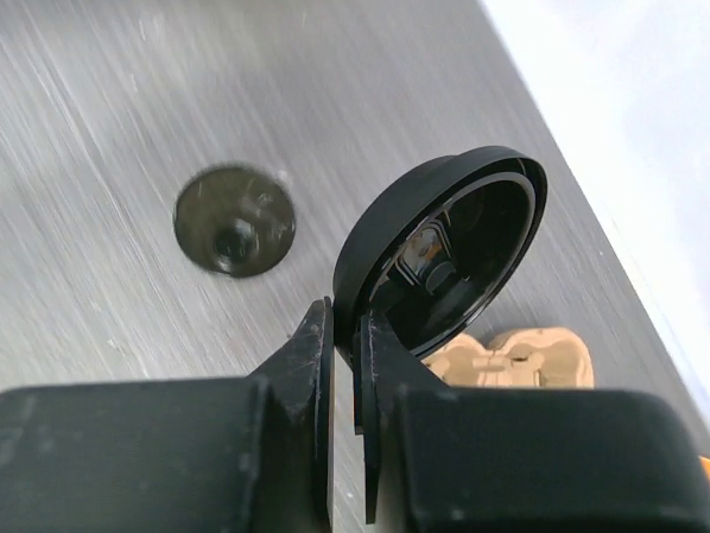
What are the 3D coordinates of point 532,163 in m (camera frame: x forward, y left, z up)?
(0.141, -0.054, 0.032)

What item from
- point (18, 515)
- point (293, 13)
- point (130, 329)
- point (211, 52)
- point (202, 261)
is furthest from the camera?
point (293, 13)

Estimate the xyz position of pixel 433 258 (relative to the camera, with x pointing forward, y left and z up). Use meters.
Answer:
(0.170, -0.029, 0.003)

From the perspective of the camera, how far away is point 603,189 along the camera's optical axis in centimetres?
56.9

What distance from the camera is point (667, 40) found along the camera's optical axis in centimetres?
44.2

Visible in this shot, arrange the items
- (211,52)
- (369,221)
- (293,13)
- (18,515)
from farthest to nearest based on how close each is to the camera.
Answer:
(293,13) → (211,52) → (369,221) → (18,515)

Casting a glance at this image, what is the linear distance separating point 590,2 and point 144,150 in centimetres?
48.4

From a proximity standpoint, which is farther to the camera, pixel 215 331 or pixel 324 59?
pixel 324 59

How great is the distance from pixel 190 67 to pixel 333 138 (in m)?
0.152

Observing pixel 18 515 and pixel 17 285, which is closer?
pixel 18 515

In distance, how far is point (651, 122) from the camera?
491 mm

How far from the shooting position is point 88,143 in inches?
16.11

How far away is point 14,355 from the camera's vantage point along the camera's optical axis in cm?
37.1

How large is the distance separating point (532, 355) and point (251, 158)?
1.113 feet

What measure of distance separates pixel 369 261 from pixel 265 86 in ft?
1.290

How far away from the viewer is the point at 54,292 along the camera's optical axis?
385 mm

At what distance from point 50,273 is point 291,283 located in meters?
0.202

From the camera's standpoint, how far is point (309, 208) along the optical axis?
458 millimetres

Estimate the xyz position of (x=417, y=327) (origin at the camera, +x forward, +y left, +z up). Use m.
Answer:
(0.180, -0.024, -0.023)

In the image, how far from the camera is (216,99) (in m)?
0.448

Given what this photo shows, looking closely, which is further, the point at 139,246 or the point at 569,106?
the point at 569,106

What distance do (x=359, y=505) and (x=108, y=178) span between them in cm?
37.2

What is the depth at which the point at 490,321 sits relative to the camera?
496 mm
